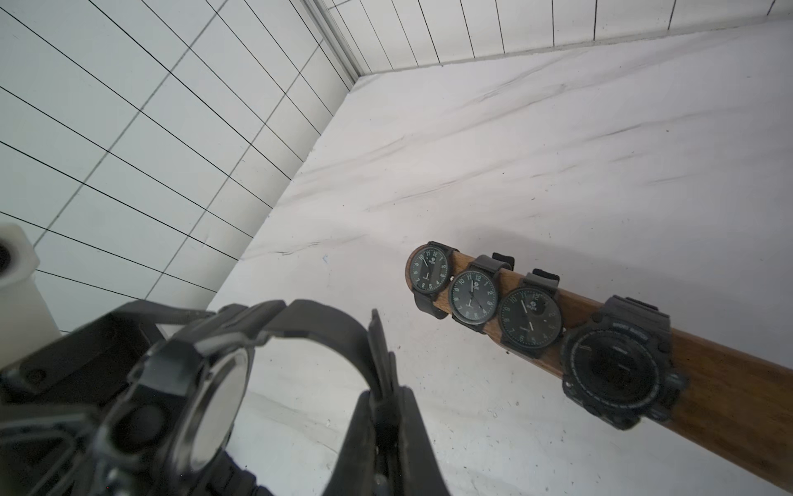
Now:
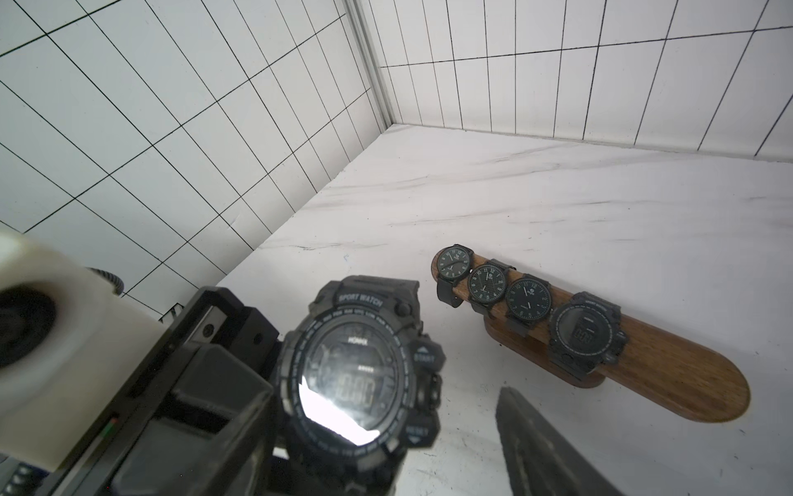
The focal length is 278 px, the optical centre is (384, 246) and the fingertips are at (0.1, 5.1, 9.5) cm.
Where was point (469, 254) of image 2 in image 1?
[447, 255]
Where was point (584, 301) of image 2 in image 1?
[611, 323]
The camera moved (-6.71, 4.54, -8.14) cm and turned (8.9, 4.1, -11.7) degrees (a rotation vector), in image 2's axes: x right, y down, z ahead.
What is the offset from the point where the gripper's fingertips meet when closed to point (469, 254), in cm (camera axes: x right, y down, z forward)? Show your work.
Match in image 1: (447, 255)
Lens distortion: small
Without the rotation = (447, 255) rotated by (-8.9, -4.1, 11.7) degrees = (420, 309)
Shift in y = 309 − 254 = 55 px
Pixels from centre = 309 − 246 = 63 px
Depth = (focal length × move down − pixels from centre × move ahead) ÷ shift = (278 × 4.54 − 63 × (-8.14)) ÷ 55 = (1262.12 − (-512.82)) ÷ 55 = 1774.94 ÷ 55 = 32.3 cm
Right of the camera = (x − centre x) × depth ÷ focal length = (469 − 384) × 32.3 ÷ 278 = 9.9 cm
Down from the camera = (y − centre y) × depth ÷ focal length = (254 − 246) × 32.3 ÷ 278 = 0.9 cm
Offset = (right, down, depth) − fingertips = (9.9, 0.9, 32.3) − (0.1, 5.1, 9.5) = (9.8, -4.2, 22.8) cm
Between the fingers? no
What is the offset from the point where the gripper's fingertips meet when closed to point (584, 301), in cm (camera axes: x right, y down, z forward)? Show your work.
Match in image 1: (611, 323)
Lens distortion: small
Without the rotation = (611, 323) rotated by (-8.9, -4.1, 11.7) degrees = (569, 411)
Shift in y = 411 − 301 = 110 px
Pixels from centre = 411 − 246 = 165 px
Depth = (focal length × move down − pixels from centre × move ahead) ÷ shift = (278 × 4.54 − 165 × (-8.14)) ÷ 110 = (1262.12 − (-1343.1)) ÷ 110 = 2605.22 ÷ 110 = 23.7 cm
Right of the camera ≈ 17.1 cm
Down from the camera ≈ 4.3 cm
Offset = (right, down, depth) − fingertips = (17.1, 4.3, 23.7) − (0.1, 5.1, 9.5) = (17.0, -0.8, 14.2) cm
Between the fingers? no
